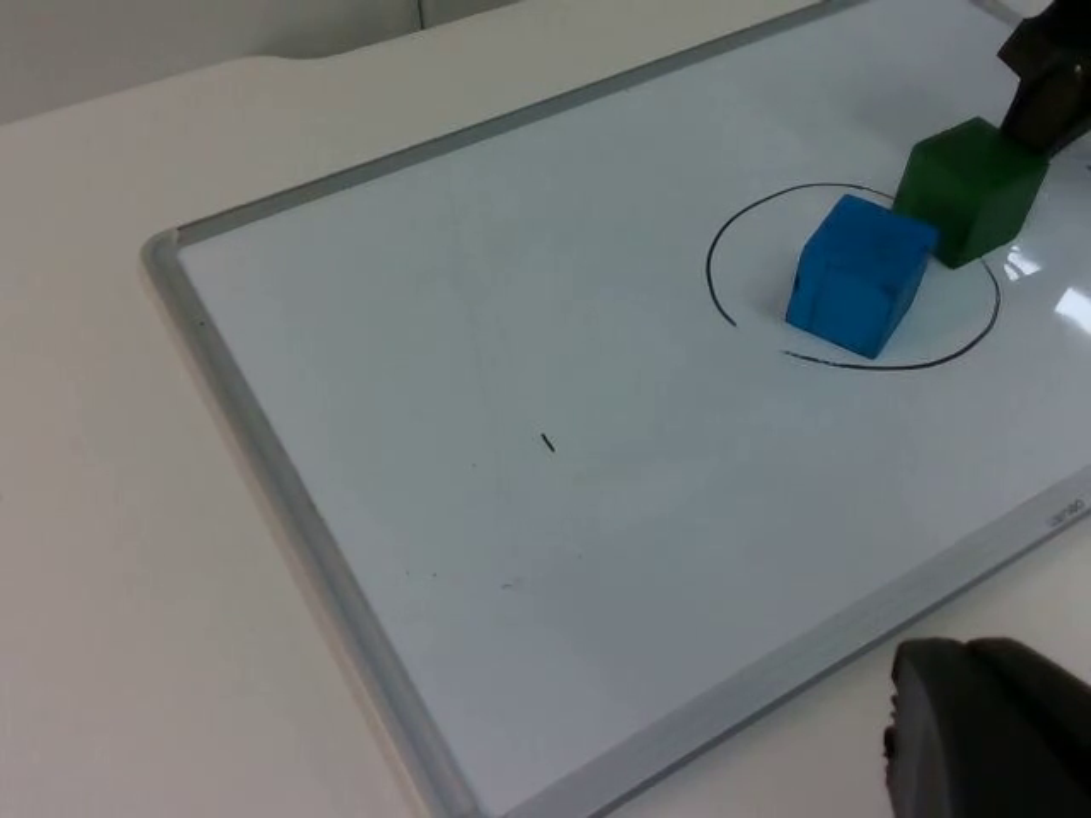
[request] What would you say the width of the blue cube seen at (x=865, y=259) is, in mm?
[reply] 59
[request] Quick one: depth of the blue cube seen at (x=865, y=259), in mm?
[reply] 486
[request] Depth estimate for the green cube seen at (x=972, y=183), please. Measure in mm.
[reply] 515
